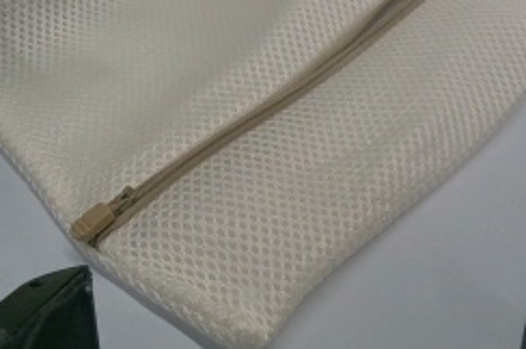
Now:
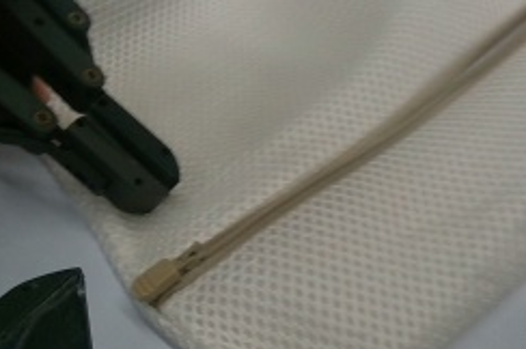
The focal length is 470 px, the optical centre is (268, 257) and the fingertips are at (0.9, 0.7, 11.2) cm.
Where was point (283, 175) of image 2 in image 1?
[205, 125]
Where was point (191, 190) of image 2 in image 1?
[121, 141]
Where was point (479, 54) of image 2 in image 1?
[378, 15]
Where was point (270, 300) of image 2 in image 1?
[195, 230]
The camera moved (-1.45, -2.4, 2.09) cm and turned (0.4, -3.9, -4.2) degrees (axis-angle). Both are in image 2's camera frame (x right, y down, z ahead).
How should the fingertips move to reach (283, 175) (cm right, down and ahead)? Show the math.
Match in image 1: (205, 125)
Lens distortion: small
Without the rotation = (205, 125) rotated by (-0.4, 3.9, 4.2) degrees = (247, 126)
Parallax in y = 126 - 175 = -49 px
Pixels from centre = 126 - 257 = -131 px
Depth = (focal length · move down - pixels from centre · move ahead) / parallax = (470 · (-2.4) - (-131) · 2.09) / (-49) = (-1128 - (-273.79)) / (-49) = -854.21 / (-49) = 17.4 cm
Right of the camera = (x - centre x) · depth / focal length = (283 - 268) · 17.4 / 470 = 0.6 cm
Down from the camera = (y - centre y) · depth / focal length = (175 - 257) · 17.4 / 470 = -3.0 cm
Offset = (right, down, depth) - fingertips = (0.6, -3.0, 17.4) - (0.9, 0.7, 11.2) = (-0.3, -3.7, 6.2) cm
Between the fingers? no
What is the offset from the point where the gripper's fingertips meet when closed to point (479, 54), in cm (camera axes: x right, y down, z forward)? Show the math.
Match in image 1: (378, 15)
Lens distortion: small
Without the rotation = (378, 15) rotated by (-0.4, 3.9, 4.2) degrees = (430, 24)
Parallax in x = 430 - 479 = -49 px
Pixels from centre = 430 - 268 = 162 px
Depth = (focal length · move right - pixels from centre · move ahead) / parallax = (470 · (-1.45) - 162 · 2.09) / (-49) = (-681.5 - 338.58) / (-49) = -1020.08 / (-49) = 20.8 cm
Right of the camera = (x - centre x) · depth / focal length = (479 - 268) · 20.8 / 470 = 9.3 cm
Down from the camera = (y - centre y) · depth / focal length = (54 - 257) · 20.8 / 470 = -9.0 cm
Offset = (right, down, depth) - fingertips = (9.3, -9.0, 20.8) - (0.9, 0.7, 11.2) = (8.4, -9.7, 9.6) cm
Between the fingers? no
